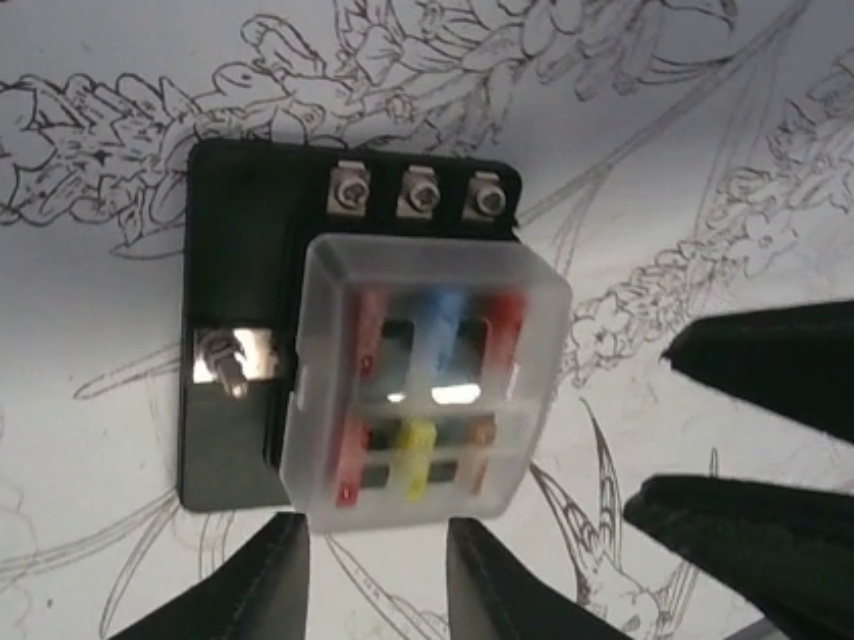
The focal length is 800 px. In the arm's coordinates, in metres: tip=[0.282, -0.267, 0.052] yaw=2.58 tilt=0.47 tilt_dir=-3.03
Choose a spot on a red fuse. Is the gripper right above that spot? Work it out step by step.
Red fuse: at (353, 443)
Spot straight below the gripper: (321, 476)
Gap right in the picture ≈ 0.007 m
Gap up in the picture ≈ 0.007 m
Picture right, in the arm's axes = (cos(yaw), sin(yaw)) = (cos(2.58), sin(2.58)) = (-0.846, 0.533)
Picture up, in the arm's axes = (-sin(yaw), cos(yaw)) = (-0.533, -0.846)
Move = gap right * picture right + gap up * picture up = 0.007 * (-0.846, 0.533) + 0.007 * (-0.533, -0.846) = (-0.010, -0.002) m
Goal = tip + move = (0.282, -0.267) + (-0.010, -0.002) = (0.272, -0.269) m
Distance to move = sqrt((-0.010)^2 + (-0.002)^2) = 0.010 m
Lined up (within 0.02 m)? 0.010 < 0.02, so yes
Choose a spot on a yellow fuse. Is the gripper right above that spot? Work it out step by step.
Yellow fuse: at (416, 437)
Spot straight below the gripper: (321, 476)
Gap right in the picture ≈ 0.021 m
Gap up in the picture ≈ 0.005 m
Picture right, in the arm's axes = (cos(yaw), sin(yaw)) = (cos(2.58), sin(2.58)) = (-0.846, 0.533)
Picture up, in the arm's axes = (-sin(yaw), cos(yaw)) = (-0.533, -0.846)
Move = gap right * picture right + gap up * picture up = 0.021 * (-0.846, 0.533) + 0.005 * (-0.533, -0.846) = (-0.020, 0.007) m
Goal = tip + move = (0.282, -0.267) + (-0.020, 0.007) = (0.262, -0.260) m
Distance to move = sqrt((-0.020)^2 + 0.007^2) = 0.021 m
Lined up (within 0.02 m)? 0.021 >= 0.02, so no
